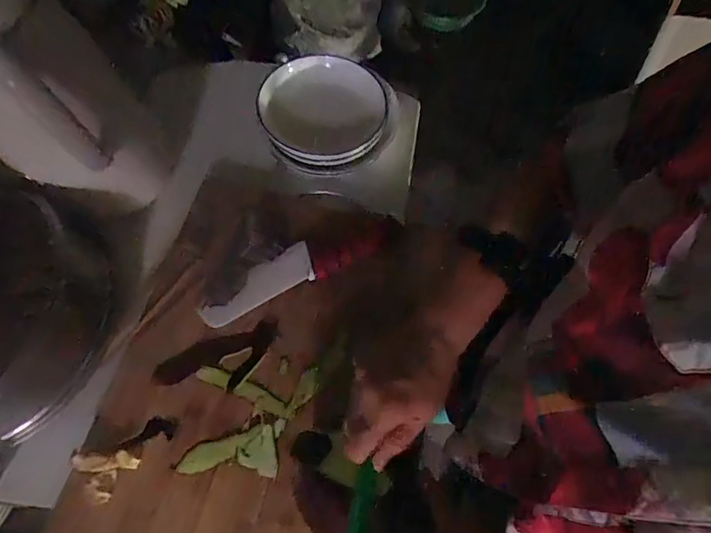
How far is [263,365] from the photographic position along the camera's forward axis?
534 millimetres

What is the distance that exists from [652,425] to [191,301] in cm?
48.3

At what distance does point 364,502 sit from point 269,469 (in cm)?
14.5

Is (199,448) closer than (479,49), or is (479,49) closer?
(199,448)

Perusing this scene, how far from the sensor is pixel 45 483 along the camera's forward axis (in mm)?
520

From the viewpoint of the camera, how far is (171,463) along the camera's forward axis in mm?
504

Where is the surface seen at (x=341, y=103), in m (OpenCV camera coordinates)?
(-0.020, -0.238, 0.659)

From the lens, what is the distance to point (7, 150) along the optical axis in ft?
1.637

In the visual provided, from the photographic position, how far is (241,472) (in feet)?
1.626

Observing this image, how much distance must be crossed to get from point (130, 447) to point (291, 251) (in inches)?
10.93

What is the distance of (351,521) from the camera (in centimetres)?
38.2

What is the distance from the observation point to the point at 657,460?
20.4 centimetres

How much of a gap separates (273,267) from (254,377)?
134mm

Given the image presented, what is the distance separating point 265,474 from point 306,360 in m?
0.128

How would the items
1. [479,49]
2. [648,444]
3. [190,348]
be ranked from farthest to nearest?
1. [479,49]
2. [190,348]
3. [648,444]

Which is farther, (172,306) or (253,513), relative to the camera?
(172,306)

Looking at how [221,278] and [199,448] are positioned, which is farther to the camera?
[221,278]

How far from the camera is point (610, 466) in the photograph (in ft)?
0.754

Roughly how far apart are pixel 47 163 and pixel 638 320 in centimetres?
58.1

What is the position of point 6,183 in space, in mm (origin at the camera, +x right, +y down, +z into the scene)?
(-380, -91, 521)

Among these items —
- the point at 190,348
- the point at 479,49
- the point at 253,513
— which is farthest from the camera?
the point at 479,49

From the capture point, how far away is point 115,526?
18.91 inches

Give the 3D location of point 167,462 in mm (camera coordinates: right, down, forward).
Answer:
(-203, 212, 504)
